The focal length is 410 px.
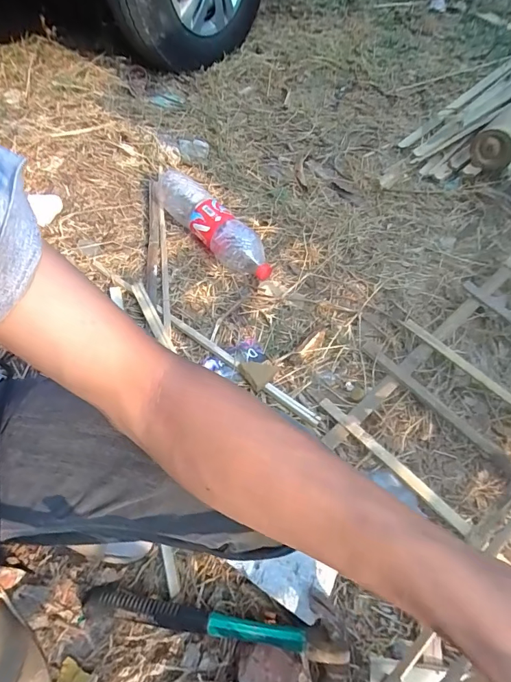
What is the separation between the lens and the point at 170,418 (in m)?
0.265

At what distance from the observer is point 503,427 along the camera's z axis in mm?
653

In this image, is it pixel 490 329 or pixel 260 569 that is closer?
pixel 260 569

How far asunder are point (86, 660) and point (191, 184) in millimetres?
779

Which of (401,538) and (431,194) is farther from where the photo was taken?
(431,194)

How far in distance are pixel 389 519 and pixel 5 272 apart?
231 mm

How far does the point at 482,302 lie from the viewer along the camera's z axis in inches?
28.90

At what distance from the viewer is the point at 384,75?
3.818ft

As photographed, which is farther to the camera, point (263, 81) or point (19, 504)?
point (263, 81)

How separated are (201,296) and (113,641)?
52.5 centimetres

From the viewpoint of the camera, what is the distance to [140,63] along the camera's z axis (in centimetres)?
118.9

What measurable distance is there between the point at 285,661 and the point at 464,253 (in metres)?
0.748

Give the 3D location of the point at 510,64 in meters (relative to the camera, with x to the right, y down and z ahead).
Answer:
(0.710, -0.772, 1.131)

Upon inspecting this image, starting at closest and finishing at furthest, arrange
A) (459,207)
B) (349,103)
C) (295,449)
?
(295,449) → (459,207) → (349,103)

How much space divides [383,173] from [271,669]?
93.4cm

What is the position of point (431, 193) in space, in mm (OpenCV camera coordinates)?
(392, -331, 915)

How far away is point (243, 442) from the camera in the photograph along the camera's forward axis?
247 mm

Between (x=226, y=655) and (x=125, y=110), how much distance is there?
1174 mm

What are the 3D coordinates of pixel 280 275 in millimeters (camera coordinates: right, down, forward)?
(50, -132, 815)

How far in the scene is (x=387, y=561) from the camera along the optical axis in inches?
8.14

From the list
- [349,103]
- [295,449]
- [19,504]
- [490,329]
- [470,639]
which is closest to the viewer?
[470,639]

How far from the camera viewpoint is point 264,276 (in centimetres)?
77.5

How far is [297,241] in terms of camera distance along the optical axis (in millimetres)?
852
